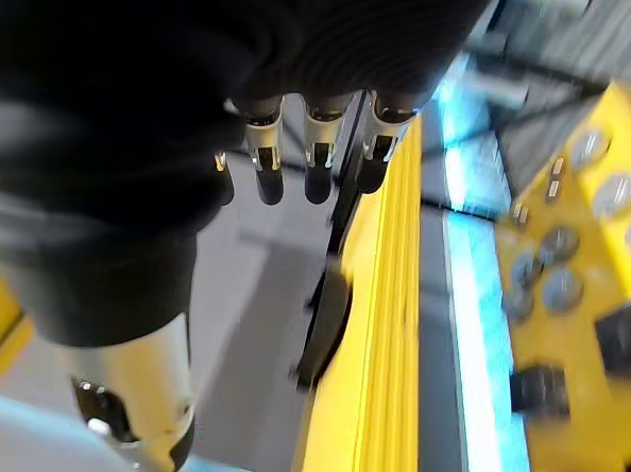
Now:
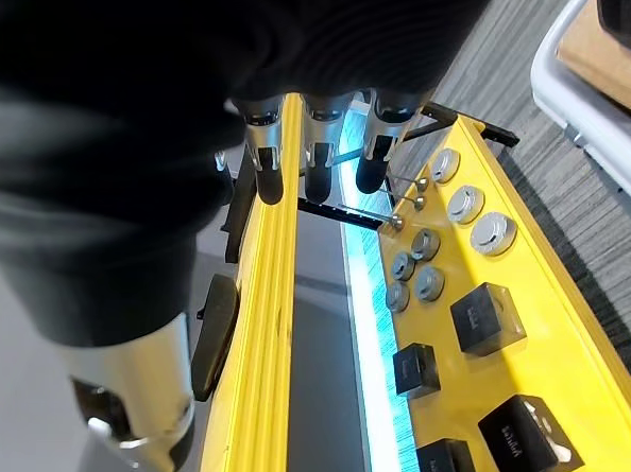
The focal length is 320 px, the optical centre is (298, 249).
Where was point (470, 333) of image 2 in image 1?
[618, 355]
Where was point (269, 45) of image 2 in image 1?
on the gripper
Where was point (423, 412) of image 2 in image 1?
[544, 441]
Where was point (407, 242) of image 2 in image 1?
[534, 241]
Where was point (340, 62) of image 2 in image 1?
on the gripper
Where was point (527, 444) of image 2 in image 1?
out of view
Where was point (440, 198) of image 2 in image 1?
[581, 188]
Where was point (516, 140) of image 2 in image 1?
out of view
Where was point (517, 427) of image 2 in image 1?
out of view
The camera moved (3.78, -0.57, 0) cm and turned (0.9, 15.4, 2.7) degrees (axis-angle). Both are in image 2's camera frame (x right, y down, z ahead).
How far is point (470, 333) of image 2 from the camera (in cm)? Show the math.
In image 1: (618, 355)
Lens distortion: too large to triangulate
Depth by eye ≈ 59.5 cm
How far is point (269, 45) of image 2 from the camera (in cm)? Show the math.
In image 1: it moves with the camera, so can't triangulate
Depth by eye ≈ 5.3 cm
